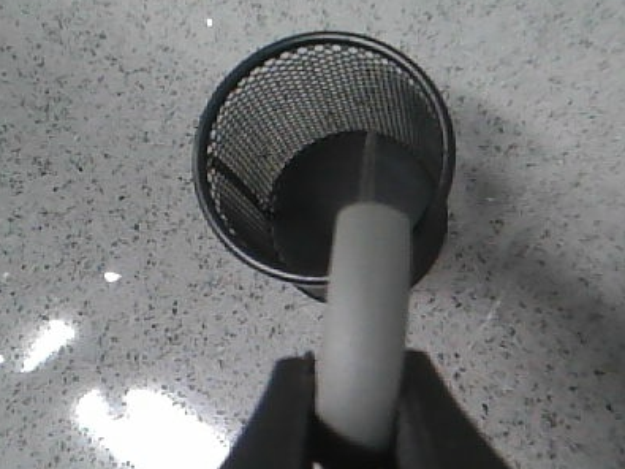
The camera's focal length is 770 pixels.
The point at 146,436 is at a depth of 34.6 cm.
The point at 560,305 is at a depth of 32.9 cm.
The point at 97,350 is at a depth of 35.8 cm.
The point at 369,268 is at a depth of 10.1 cm.
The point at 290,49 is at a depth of 27.4 cm.
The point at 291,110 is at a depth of 31.7 cm.
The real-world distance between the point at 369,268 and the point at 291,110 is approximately 22.3 cm.
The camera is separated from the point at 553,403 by 32.0 cm.
